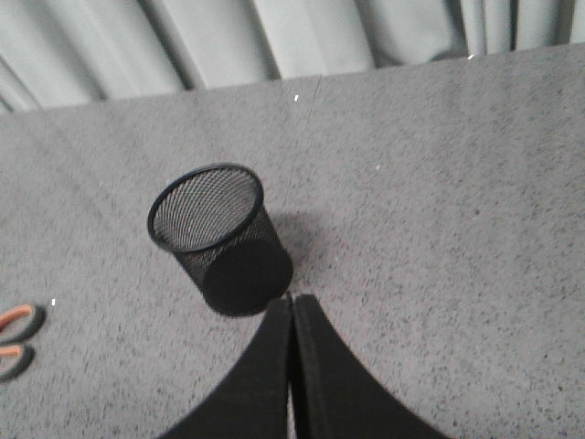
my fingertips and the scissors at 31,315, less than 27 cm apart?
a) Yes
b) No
b) No
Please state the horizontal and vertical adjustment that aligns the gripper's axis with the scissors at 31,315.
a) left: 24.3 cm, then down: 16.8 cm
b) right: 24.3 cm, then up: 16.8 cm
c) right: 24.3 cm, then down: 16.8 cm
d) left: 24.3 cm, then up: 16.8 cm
a) left: 24.3 cm, then down: 16.8 cm
